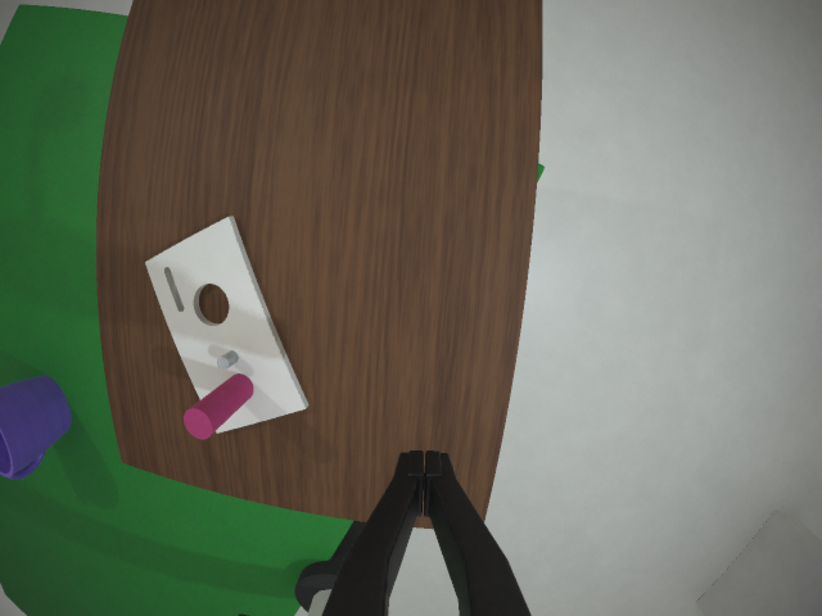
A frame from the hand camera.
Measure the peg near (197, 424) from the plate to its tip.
6.9 cm.
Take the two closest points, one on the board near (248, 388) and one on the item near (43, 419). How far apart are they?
20.2 cm.
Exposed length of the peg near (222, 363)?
1.7 cm.
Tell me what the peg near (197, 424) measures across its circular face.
2.3 cm.
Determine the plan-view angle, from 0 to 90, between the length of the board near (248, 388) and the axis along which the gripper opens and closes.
68 deg.
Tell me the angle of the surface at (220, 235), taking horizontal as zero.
0 deg.
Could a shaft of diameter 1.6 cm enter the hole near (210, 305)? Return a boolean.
True
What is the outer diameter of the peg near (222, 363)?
1.0 cm.
